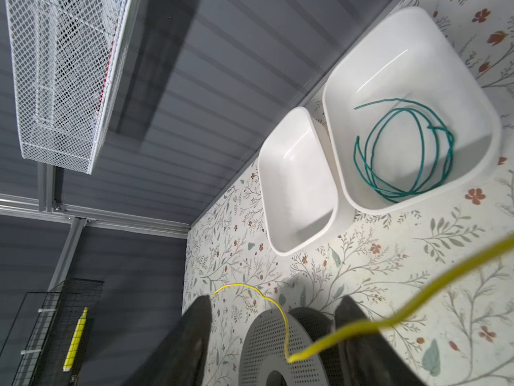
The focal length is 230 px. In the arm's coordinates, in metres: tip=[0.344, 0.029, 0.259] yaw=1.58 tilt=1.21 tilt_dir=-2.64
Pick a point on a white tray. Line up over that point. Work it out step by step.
White tray: pixel (309, 212)
Where the gripper would land: (459, 308)
Gap right in the image ≈ -0.187 m
Gap up in the image ≈ 0.151 m
Image right, in the arm's axes = (cos(yaw), sin(yaw)) = (cos(1.58), sin(1.58)) = (-0.009, 1.000)
Image up, in the arm's axes = (-sin(yaw), cos(yaw)) = (-1.000, -0.009)
Move = gap right × image right + gap up × image up = -0.187 × (-0.009, 1.000) + 0.151 × (-1.000, -0.009) = (-0.149, -0.188) m
Target = tip + move = (0.344, 0.029) + (-0.149, -0.188) = (0.195, -0.159) m
Length of the move = √((-0.149)² + (-0.188)²) = 0.240 m
Lined up before the move (within 0.02 m)? 0.240 ≥ 0.02, so no
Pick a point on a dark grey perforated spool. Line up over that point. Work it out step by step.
Dark grey perforated spool: pixel (264, 366)
Where the gripper would land: (459, 308)
Gap right in the image ≈ -0.253 m
Gap up in the image ≈ -0.070 m
Image right, in the arm's axes = (cos(yaw), sin(yaw)) = (cos(1.58), sin(1.58)) = (-0.009, 1.000)
Image up, in the arm's axes = (-sin(yaw), cos(yaw)) = (-1.000, -0.009)
Move = gap right × image right + gap up × image up = -0.253 × (-0.009, 1.000) + (-0.070) × (-1.000, -0.009) = (0.072, -0.252) m
Target = tip + move = (0.344, 0.029) + (0.072, -0.252) = (0.416, -0.223) m
Length of the move = √(0.072² + (-0.252)²) = 0.262 m
Lined up before the move (within 0.02 m)? 0.262 ≥ 0.02, so no
